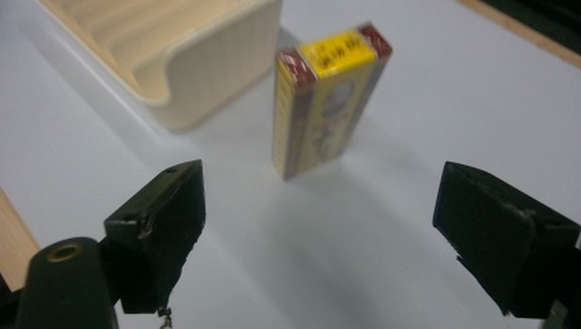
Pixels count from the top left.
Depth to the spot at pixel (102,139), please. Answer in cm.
26cm.
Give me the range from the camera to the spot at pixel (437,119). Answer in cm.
29cm.
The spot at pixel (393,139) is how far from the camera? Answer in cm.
28cm.
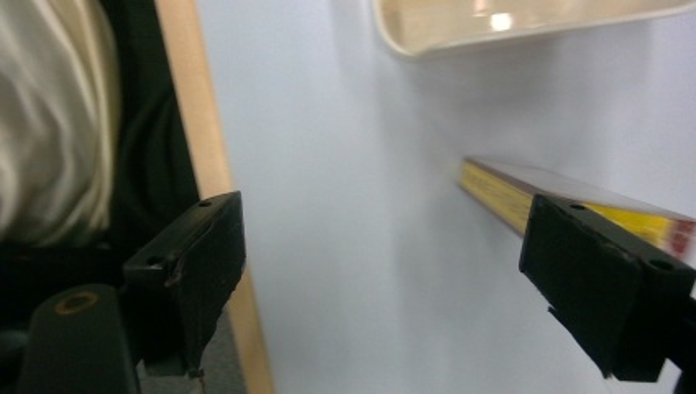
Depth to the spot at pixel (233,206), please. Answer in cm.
9cm.
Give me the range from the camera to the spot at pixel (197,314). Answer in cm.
7cm.
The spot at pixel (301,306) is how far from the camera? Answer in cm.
29cm.
